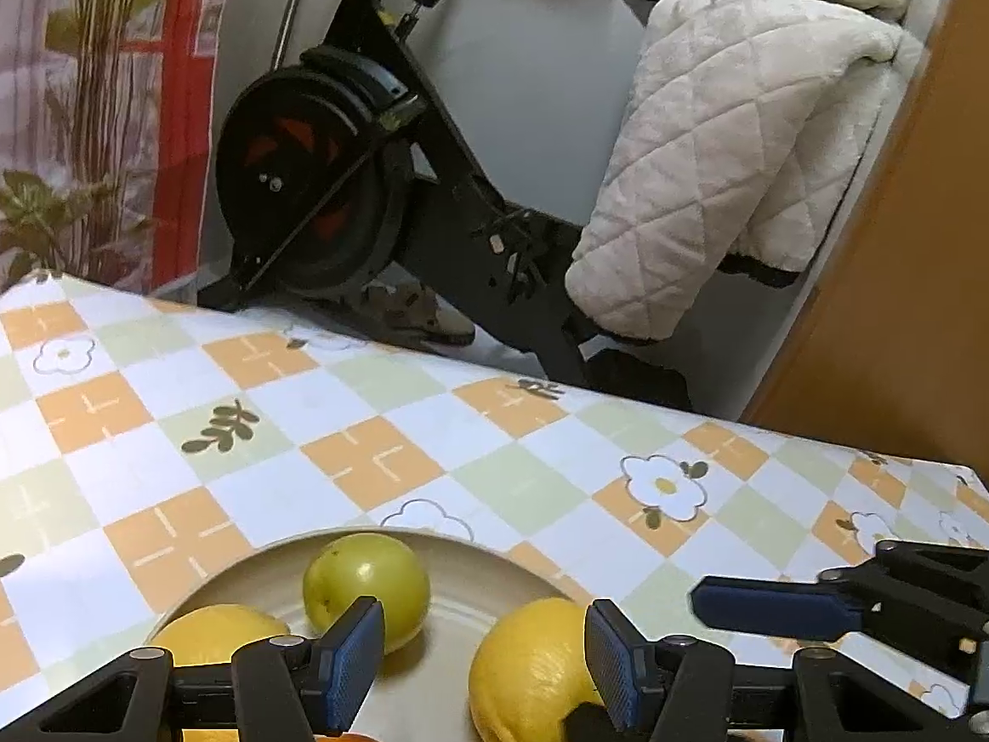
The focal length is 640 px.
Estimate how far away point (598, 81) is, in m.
1.02
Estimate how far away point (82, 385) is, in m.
0.30
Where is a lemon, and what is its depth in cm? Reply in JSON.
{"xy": [527, 672], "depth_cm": 19.2}
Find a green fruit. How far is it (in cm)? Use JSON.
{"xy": [361, 564], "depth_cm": 21.5}
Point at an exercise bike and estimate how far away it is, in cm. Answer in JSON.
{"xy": [324, 199], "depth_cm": 104.8}
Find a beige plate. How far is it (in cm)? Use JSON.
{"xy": [413, 710], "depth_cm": 22.2}
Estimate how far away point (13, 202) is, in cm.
57.3
